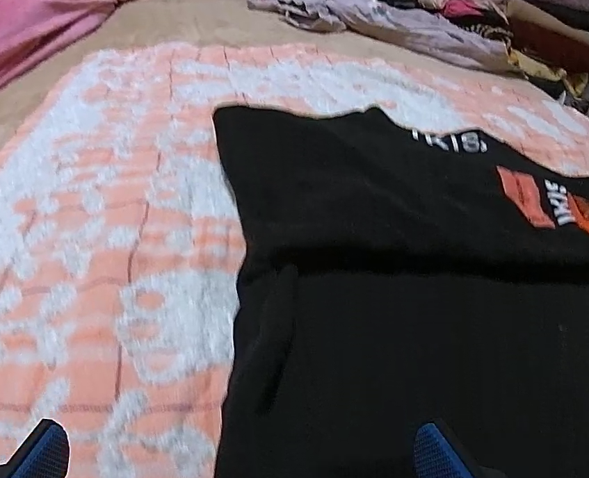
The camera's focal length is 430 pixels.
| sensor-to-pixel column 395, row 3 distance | 156.0 cm |
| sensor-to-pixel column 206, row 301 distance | 21.1 cm |
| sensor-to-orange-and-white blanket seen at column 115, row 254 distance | 22.7 cm |
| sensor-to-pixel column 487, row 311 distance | 22.3 cm |
